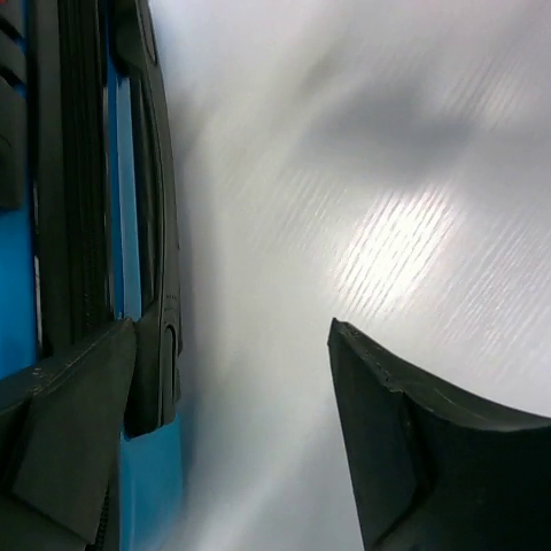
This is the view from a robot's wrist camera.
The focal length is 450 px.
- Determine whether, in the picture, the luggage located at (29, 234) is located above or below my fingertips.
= Above
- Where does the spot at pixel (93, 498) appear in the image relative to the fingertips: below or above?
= Below
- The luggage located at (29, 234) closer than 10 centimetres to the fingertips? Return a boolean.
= True
